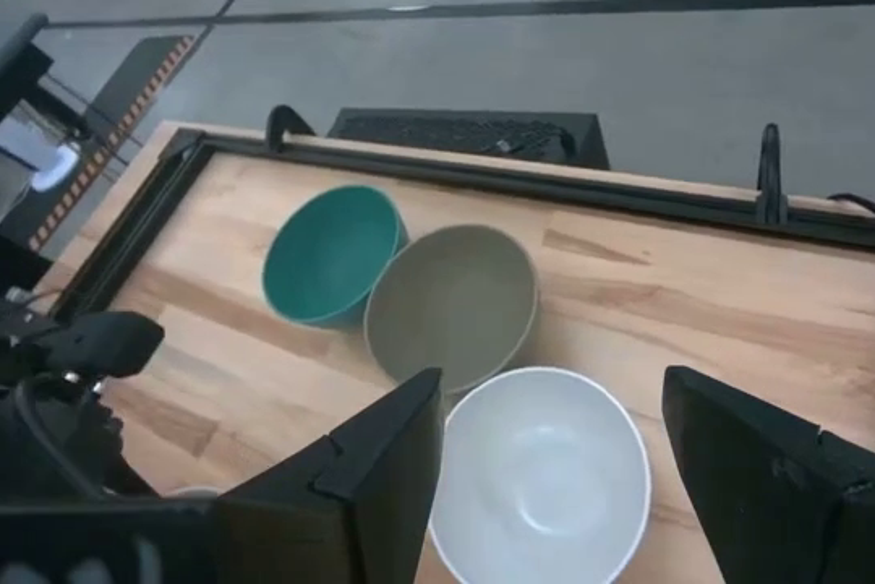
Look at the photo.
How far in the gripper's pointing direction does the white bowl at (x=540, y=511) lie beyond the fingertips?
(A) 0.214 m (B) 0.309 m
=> A
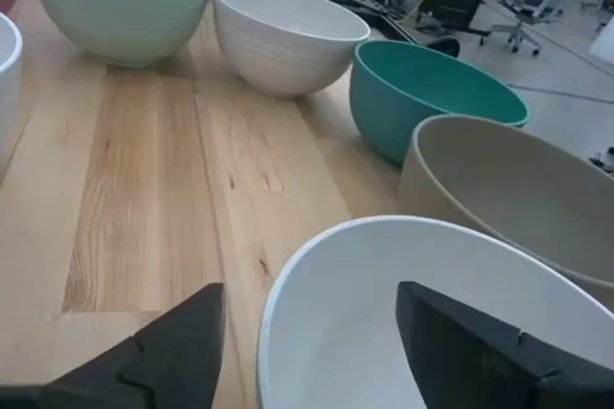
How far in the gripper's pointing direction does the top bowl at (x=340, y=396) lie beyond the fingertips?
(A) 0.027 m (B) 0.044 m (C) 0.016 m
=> B
